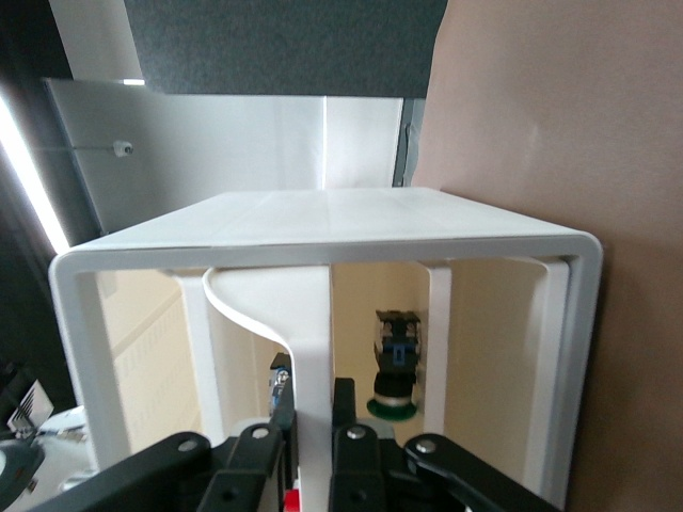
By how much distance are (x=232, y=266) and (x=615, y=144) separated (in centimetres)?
21.8

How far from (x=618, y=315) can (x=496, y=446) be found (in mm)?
137

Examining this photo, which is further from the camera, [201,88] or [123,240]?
[201,88]

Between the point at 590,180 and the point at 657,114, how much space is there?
0.054 m

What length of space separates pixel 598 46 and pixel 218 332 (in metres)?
0.274

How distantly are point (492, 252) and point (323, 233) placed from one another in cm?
9.3

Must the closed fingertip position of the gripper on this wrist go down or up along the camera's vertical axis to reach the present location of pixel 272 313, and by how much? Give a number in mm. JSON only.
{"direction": "up", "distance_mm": 43}

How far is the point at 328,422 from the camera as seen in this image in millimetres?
137

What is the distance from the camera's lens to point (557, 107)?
0.919 ft

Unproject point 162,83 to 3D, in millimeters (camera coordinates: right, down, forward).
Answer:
(-1107, -1075, 2494)

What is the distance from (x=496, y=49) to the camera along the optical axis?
1.229ft

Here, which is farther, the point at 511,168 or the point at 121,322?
the point at 511,168

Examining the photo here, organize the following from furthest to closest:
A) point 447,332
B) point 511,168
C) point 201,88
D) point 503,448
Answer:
point 201,88 → point 511,168 → point 503,448 → point 447,332

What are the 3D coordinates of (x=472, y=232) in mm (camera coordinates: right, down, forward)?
(70, -16, 228)

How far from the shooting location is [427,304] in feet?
0.849

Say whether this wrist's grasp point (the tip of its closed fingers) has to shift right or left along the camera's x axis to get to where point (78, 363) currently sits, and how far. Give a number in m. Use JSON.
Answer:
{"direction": "left", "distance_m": 0.135}

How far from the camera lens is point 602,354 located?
236mm

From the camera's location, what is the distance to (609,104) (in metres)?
0.229

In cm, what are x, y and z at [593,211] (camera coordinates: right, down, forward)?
(14.7, -2.9, 24.3)

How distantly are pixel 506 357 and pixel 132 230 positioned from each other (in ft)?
0.857

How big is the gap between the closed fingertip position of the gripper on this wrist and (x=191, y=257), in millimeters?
105

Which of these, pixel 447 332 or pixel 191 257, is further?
pixel 447 332

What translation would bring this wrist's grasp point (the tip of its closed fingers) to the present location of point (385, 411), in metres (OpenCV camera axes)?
(0.041, 0.050, 0.144)

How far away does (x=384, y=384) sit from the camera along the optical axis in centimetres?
30.9

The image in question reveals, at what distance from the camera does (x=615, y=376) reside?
0.226 metres

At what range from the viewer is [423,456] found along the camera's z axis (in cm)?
10.7

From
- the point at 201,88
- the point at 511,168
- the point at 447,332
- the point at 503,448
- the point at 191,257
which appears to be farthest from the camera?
the point at 201,88
